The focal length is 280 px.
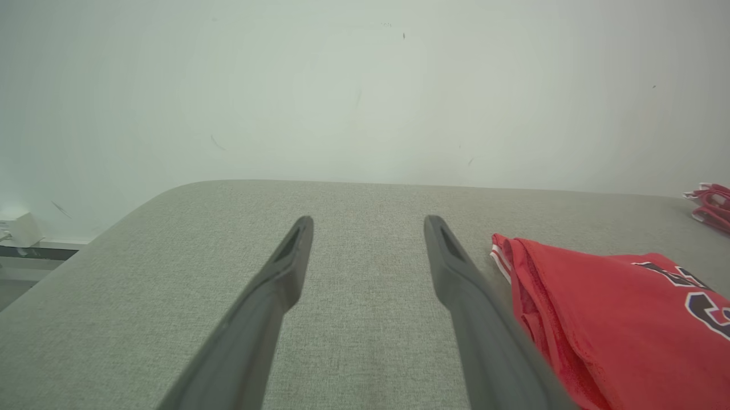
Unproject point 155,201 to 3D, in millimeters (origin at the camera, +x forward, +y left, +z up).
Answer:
(433, 330, -6)

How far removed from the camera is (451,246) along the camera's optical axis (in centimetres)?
9.2

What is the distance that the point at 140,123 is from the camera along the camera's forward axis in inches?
23.69

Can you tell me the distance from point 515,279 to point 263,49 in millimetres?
582

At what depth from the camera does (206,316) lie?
0.23 meters

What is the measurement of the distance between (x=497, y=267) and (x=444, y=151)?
1.318 ft

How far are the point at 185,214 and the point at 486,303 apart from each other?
0.42m

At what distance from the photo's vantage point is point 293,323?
22.7cm

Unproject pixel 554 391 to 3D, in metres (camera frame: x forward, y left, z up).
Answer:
(0.051, -0.036, -0.037)

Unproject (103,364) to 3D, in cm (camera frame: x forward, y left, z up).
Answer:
(19.3, 19.2, -12.4)

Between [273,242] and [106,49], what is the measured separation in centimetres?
59.3

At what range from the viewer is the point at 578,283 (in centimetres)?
21.6

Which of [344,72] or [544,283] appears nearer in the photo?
[544,283]

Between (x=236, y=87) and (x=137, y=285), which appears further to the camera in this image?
(x=236, y=87)

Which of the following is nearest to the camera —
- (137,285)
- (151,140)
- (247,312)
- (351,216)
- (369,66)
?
(247,312)

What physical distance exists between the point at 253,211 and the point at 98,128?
0.53 m

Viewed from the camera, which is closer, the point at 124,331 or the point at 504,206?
the point at 124,331

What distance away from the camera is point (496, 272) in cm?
27.9

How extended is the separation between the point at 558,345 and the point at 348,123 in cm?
52.9

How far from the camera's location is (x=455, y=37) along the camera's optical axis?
539mm

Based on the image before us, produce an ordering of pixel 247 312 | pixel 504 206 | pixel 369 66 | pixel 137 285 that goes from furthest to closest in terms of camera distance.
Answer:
pixel 369 66, pixel 504 206, pixel 137 285, pixel 247 312

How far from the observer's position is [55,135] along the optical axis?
1.996 ft

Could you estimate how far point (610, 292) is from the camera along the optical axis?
212mm
